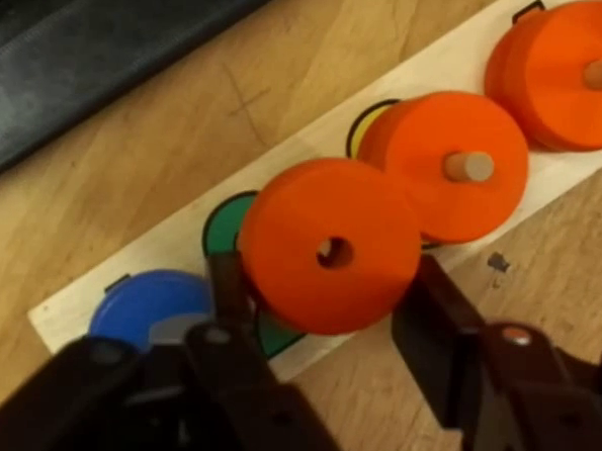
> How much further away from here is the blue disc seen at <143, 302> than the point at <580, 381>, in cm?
About 4 cm
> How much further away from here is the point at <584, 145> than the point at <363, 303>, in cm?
About 3 cm
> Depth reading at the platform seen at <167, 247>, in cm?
About 19 cm
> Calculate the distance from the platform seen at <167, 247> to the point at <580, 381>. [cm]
About 10 cm
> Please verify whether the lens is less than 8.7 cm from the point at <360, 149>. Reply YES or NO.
NO
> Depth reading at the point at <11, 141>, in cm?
About 17 cm
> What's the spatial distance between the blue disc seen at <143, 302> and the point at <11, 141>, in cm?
About 5 cm
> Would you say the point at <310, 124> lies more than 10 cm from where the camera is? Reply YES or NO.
YES
